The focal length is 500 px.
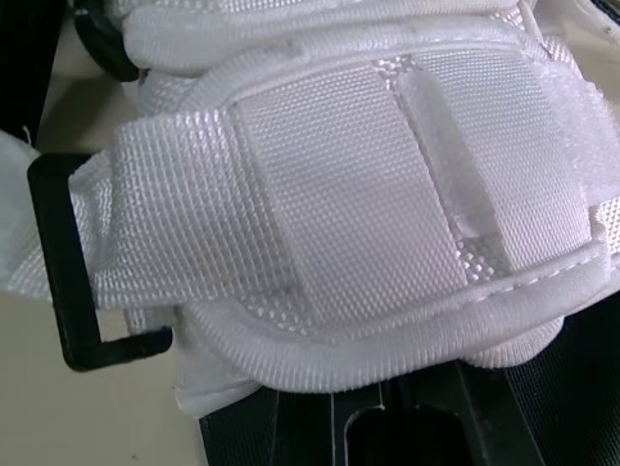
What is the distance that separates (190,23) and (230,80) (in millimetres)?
11

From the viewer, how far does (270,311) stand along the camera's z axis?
2.45 inches

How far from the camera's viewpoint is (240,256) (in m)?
0.061

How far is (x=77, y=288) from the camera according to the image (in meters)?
0.066

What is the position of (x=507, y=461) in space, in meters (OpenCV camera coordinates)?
(0.022, 0.025, 0.054)

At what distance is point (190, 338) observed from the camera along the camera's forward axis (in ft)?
0.238

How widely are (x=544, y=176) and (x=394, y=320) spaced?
0.027 metres

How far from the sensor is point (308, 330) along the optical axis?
0.061 metres

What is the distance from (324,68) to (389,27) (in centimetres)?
1.1

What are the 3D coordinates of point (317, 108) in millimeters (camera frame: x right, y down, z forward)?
(1, -15, 61)

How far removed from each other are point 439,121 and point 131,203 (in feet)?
0.129

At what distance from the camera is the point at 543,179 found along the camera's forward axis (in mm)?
63

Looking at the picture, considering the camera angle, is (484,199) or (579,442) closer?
(484,199)

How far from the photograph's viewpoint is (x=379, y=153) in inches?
2.36

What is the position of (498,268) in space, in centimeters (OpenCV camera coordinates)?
(2.3, 0.4, 5.9)

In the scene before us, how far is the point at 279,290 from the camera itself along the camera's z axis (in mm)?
62

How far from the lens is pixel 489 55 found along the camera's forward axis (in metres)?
0.067

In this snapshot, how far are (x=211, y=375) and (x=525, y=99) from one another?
0.194ft

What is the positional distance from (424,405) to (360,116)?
3.6cm

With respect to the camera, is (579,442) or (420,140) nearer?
(420,140)
